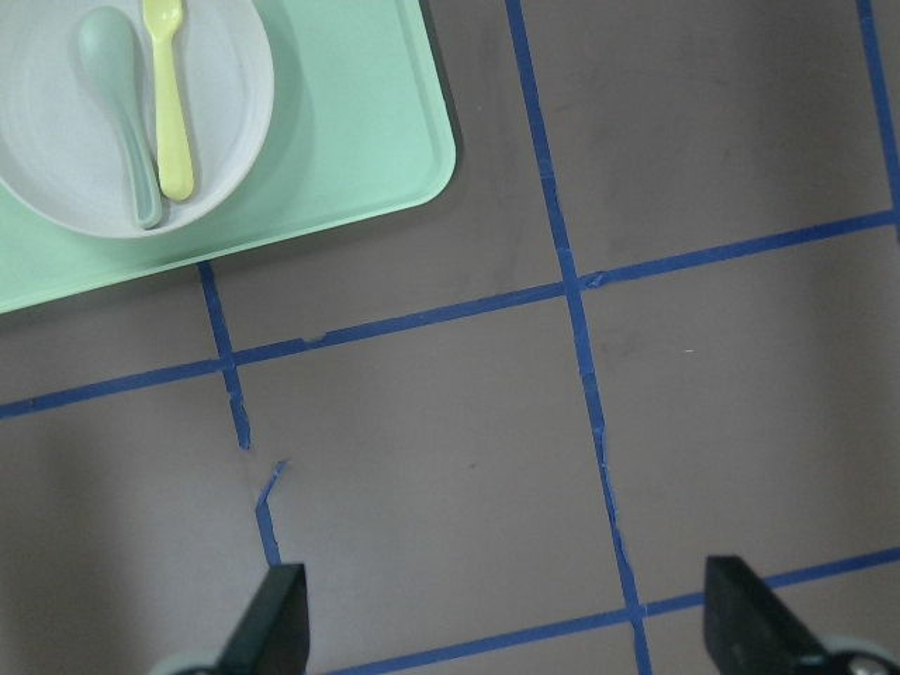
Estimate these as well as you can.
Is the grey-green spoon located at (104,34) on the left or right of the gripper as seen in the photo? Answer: Easy: left.
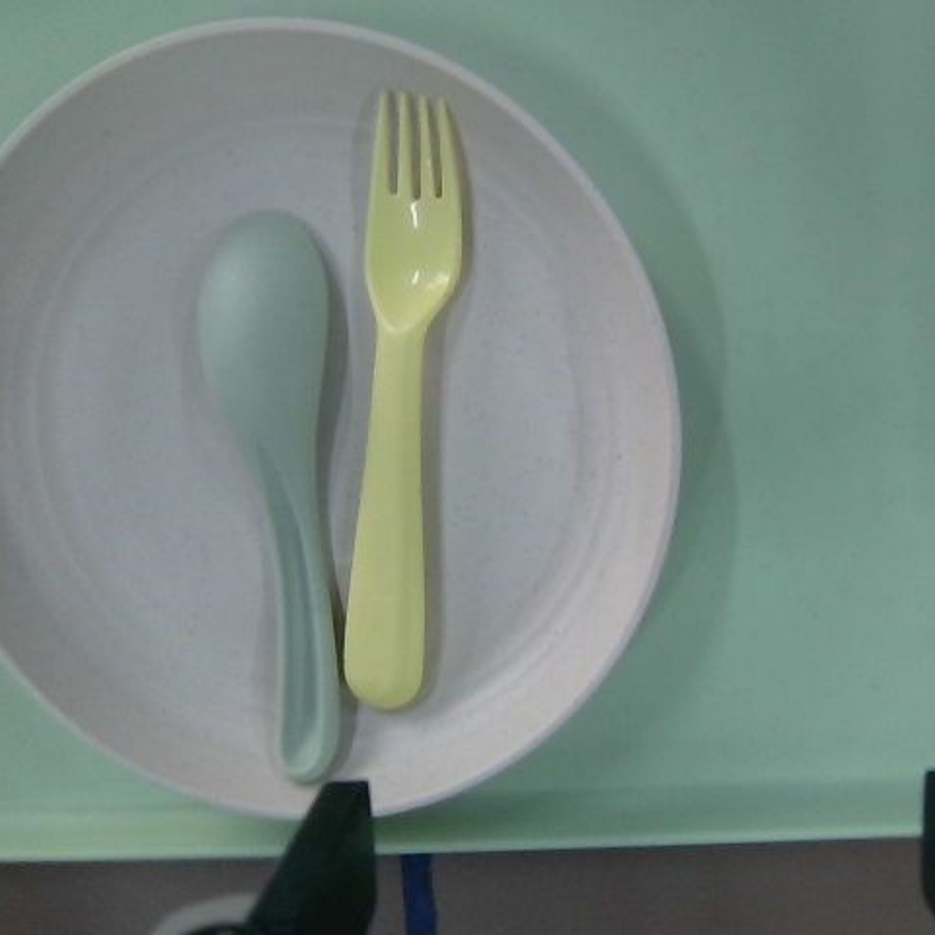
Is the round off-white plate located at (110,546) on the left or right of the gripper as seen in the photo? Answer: Easy: left.
